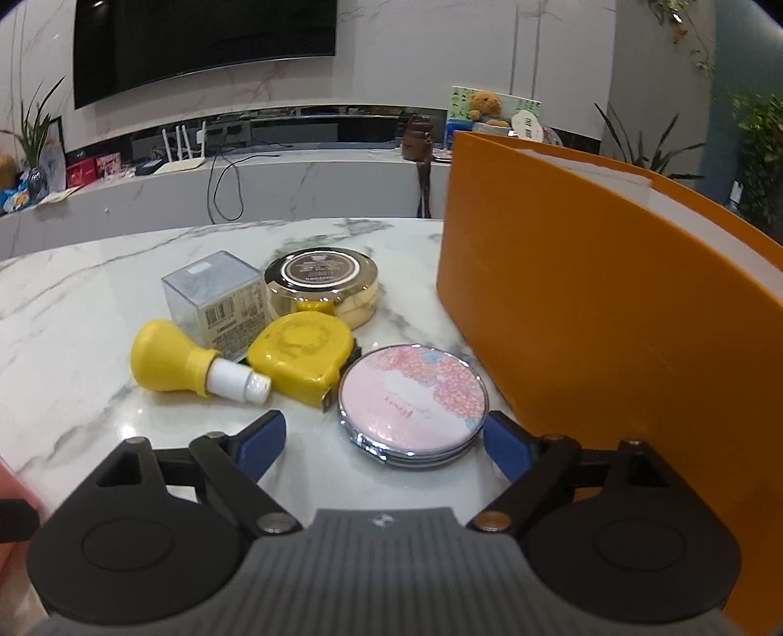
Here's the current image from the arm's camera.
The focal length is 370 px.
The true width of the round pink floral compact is 6.1 centimetres.
